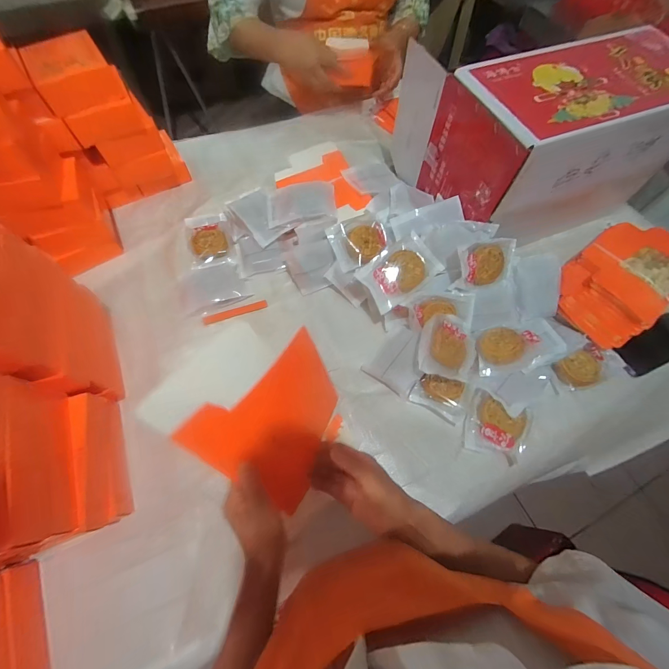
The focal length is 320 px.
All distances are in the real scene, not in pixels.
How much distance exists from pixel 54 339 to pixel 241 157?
24.21 inches

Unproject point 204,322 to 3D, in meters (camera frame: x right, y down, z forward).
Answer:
(-0.232, -0.021, 0.570)

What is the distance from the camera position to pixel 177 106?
156.9cm

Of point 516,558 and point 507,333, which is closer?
point 516,558

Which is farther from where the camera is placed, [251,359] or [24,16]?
[24,16]

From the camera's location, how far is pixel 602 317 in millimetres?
574

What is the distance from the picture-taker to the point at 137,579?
43.8 centimetres

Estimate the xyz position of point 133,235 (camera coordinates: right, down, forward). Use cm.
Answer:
(-42.5, -21.0, 67.1)

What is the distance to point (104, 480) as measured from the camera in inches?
16.60

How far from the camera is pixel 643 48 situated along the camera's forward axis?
54.7cm

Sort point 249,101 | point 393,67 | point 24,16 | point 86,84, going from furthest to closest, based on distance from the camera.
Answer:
1. point 249,101
2. point 24,16
3. point 393,67
4. point 86,84

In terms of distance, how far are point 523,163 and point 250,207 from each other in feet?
1.575

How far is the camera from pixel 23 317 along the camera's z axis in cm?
36.9

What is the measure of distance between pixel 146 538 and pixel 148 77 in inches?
70.75

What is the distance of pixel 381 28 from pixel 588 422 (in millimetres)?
1066

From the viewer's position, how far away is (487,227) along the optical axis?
0.560m

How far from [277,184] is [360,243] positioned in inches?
9.84

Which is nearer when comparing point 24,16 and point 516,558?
point 516,558

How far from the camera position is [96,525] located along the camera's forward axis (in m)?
0.393

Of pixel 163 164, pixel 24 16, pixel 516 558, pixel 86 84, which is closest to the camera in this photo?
pixel 516 558

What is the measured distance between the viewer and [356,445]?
0.505 meters

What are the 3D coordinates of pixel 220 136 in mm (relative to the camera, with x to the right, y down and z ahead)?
(-299, -523, 838)

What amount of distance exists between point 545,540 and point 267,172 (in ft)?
3.805
